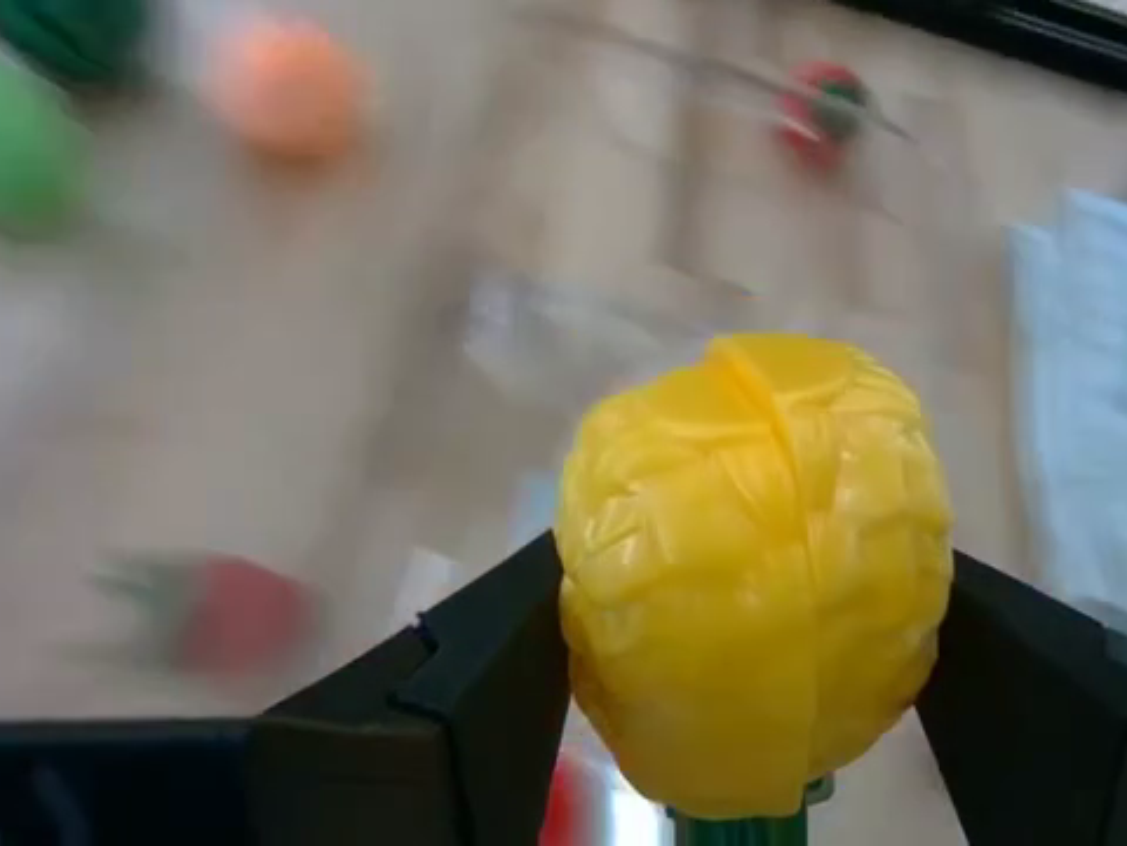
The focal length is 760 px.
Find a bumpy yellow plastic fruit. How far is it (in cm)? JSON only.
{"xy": [754, 558], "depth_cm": 7.4}
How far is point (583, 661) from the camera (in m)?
0.083
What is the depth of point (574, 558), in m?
0.082
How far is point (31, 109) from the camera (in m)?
0.250
